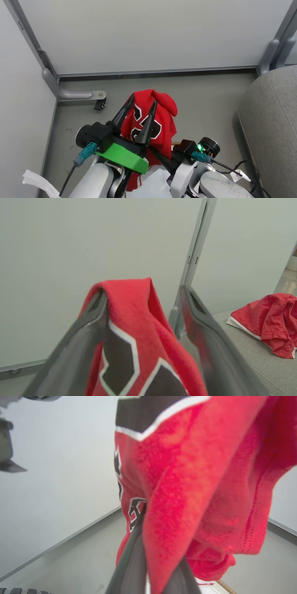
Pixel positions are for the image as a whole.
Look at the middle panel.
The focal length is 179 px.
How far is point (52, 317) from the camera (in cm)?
59.6
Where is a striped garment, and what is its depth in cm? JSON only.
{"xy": [272, 322], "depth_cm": 46.9}
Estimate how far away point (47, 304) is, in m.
0.57
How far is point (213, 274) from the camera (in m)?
0.94
